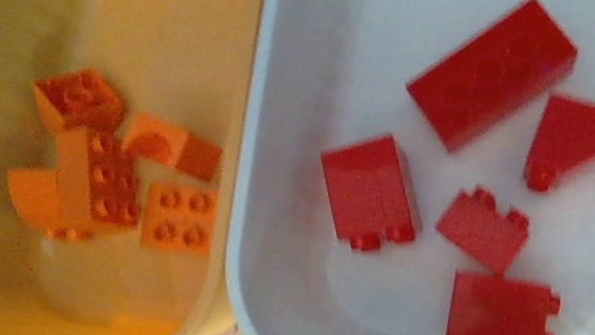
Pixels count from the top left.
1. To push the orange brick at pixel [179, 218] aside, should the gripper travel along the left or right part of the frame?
Left
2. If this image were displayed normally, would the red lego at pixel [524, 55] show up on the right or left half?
Right
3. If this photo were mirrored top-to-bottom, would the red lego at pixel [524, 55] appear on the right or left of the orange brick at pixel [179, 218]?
Right
